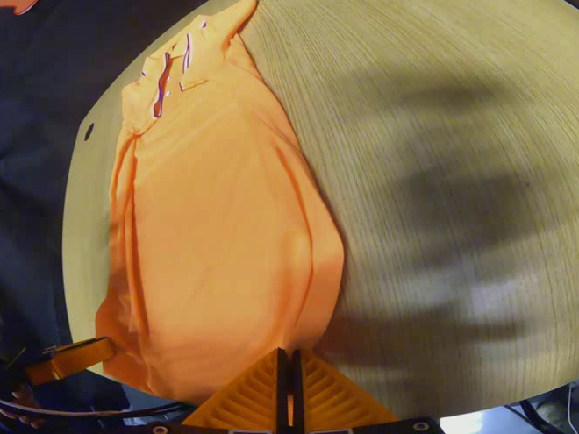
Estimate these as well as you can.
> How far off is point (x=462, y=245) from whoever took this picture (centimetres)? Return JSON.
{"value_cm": 12.9}
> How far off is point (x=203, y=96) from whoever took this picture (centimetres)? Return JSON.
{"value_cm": 27.0}
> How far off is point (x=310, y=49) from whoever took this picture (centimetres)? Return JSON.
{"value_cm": 20.9}
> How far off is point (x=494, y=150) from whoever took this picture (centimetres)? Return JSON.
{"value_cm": 12.5}
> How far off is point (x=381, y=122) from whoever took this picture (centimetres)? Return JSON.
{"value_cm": 16.5}
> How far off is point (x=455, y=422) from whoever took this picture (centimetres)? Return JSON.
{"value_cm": 10.1}
